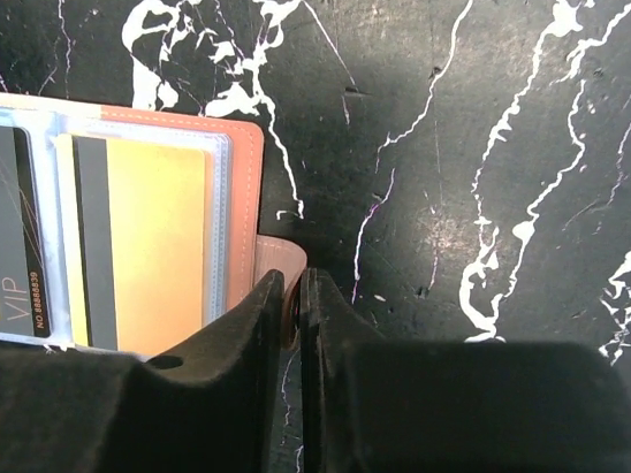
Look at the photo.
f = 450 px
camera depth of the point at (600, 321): 6.6 inches
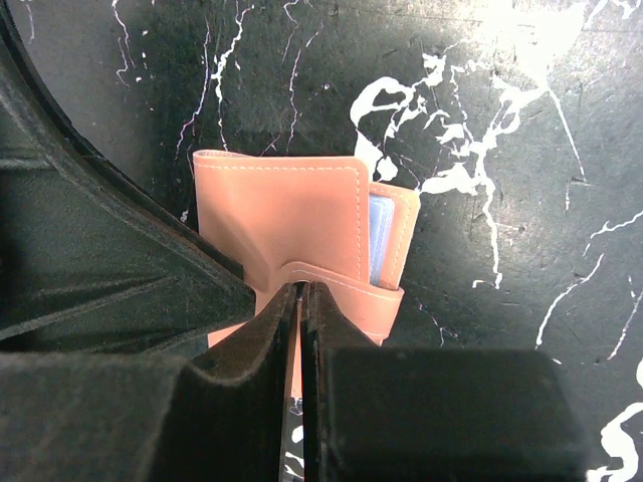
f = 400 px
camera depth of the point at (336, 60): 5.2 inches
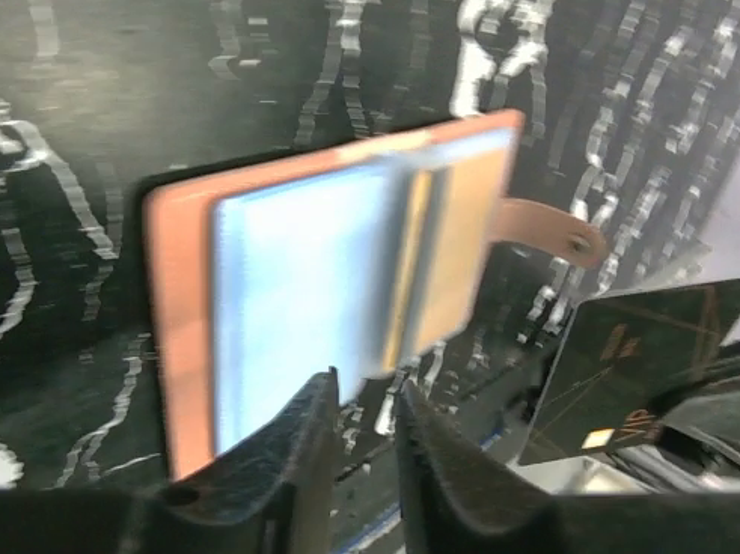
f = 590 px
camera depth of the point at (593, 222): 14.7 inches
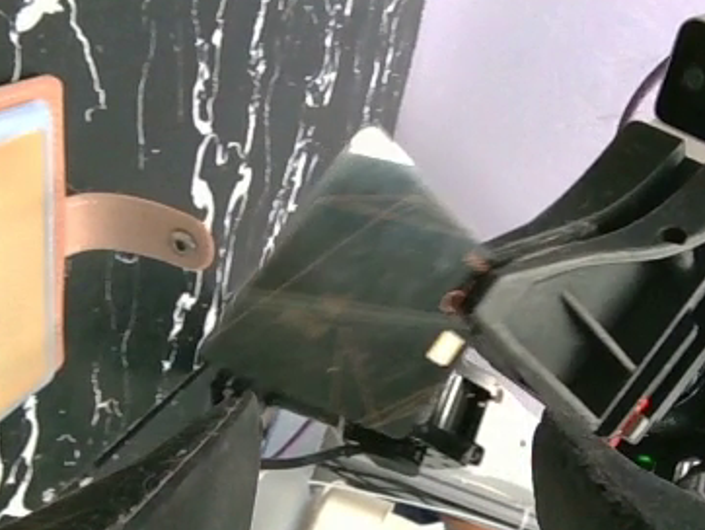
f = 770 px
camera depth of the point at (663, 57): 25.7 inches
